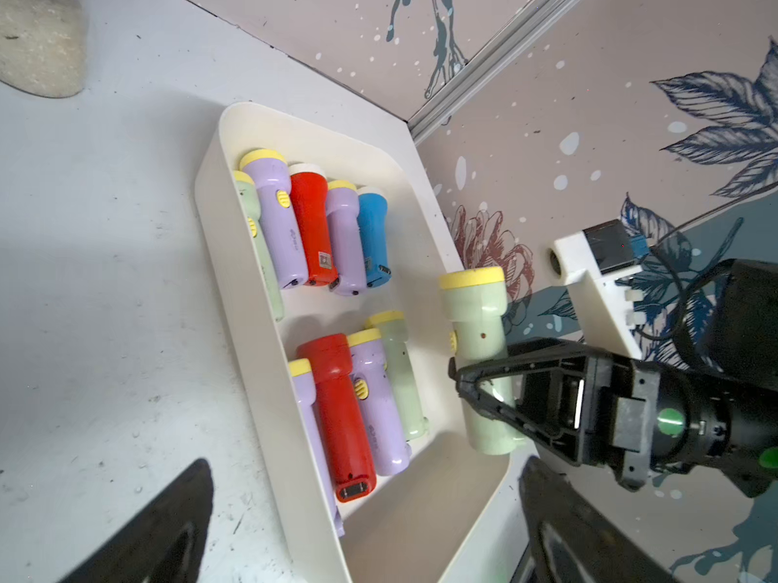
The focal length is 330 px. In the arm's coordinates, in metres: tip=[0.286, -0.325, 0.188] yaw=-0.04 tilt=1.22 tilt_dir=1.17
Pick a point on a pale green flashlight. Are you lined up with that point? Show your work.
Pale green flashlight: at (475, 324)
Going straight down, the gripper lands at: (167, 501)
Gap right in the picture ≈ 0.119 m
Gap up in the picture ≈ 0.096 m
Picture right, in the arm's axes = (cos(yaw), sin(yaw)) = (cos(-0.04), sin(-0.04)) = (0.999, -0.040)
Picture up, in the arm's axes = (-sin(yaw), cos(yaw)) = (0.040, 0.999)
Move = gap right · picture right + gap up · picture up = 0.119 · (0.999, -0.040) + 0.096 · (0.040, 0.999) = (0.123, 0.091) m
New position = tip + move = (0.286, -0.325) + (0.123, 0.091) = (0.409, -0.234) m
Distance to move = √(0.123² + 0.091²) = 0.153 m
Lined up (within 0.02 m)? 0.153 ≥ 0.02, so no
